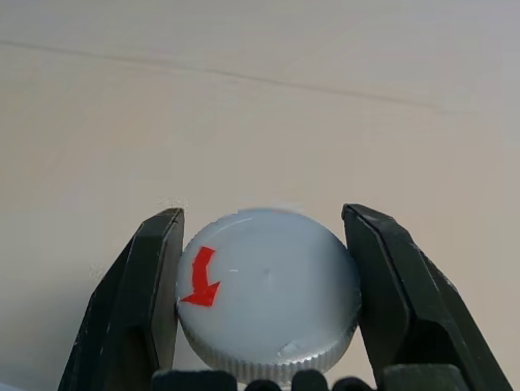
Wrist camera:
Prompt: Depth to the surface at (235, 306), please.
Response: The depth is 10.3 cm.

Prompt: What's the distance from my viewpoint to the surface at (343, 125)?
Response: The depth is 38.2 cm.

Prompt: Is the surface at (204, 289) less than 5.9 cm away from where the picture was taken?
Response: nope

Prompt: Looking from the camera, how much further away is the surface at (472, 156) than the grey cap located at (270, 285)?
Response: The surface at (472, 156) is farther by 25.1 cm.

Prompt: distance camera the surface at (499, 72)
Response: Close to 45.8 cm.

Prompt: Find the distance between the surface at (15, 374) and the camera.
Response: 19.9 cm.

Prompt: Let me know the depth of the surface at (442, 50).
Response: Roughly 49.2 cm from the viewpoint.

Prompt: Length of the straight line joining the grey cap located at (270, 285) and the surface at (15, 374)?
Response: Estimated: 17.3 cm.

